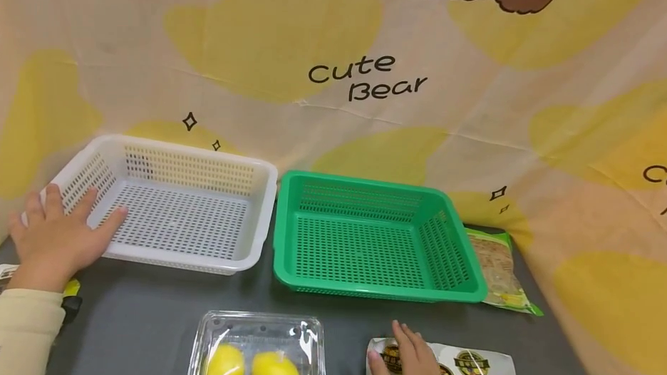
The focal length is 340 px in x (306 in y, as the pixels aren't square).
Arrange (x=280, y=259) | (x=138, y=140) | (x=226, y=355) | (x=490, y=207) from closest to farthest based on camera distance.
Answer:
(x=226, y=355)
(x=280, y=259)
(x=138, y=140)
(x=490, y=207)

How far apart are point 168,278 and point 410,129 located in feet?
1.69

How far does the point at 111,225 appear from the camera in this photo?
459 millimetres

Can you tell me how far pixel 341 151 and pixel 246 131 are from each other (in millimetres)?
185

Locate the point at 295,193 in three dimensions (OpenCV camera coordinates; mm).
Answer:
(-78, 13, 688)

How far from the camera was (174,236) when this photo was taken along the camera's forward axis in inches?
23.69

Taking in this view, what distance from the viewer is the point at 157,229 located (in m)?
0.60

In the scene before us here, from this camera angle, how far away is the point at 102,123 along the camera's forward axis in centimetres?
59.1

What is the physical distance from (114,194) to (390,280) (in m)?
0.57

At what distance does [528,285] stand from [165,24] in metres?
0.86

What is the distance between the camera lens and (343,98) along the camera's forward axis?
0.56m

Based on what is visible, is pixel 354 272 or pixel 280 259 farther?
pixel 354 272

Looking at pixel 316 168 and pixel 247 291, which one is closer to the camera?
pixel 247 291

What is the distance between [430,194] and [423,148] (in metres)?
0.12

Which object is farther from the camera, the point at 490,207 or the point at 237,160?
the point at 490,207

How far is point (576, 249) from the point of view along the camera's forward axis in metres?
0.74

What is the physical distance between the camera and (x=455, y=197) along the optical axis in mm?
761

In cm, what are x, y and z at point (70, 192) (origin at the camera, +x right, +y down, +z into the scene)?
(-44.0, 1.0, 52.9)

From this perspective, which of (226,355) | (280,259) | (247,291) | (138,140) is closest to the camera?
(226,355)

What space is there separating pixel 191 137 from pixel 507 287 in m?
0.69

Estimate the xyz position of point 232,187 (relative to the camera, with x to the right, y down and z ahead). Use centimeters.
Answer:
(-21.4, -0.1, 69.6)

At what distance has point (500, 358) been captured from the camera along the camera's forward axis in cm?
57.0

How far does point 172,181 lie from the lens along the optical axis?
68.7 cm
